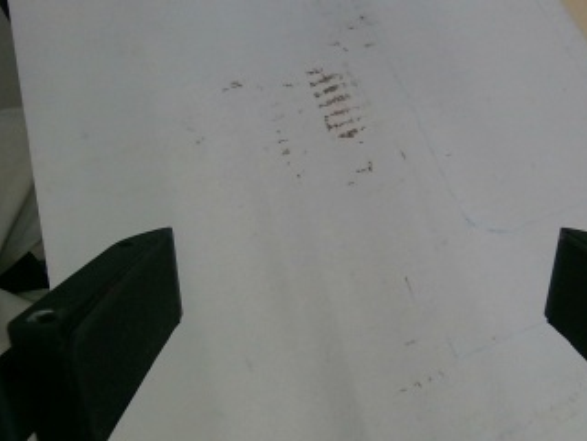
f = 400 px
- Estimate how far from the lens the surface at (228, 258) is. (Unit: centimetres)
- 29.1cm
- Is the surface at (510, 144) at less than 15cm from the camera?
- no
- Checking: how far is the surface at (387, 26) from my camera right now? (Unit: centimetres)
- 36.1cm
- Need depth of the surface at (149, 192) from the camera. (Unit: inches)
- 12.0in
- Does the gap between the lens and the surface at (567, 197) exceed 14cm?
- yes
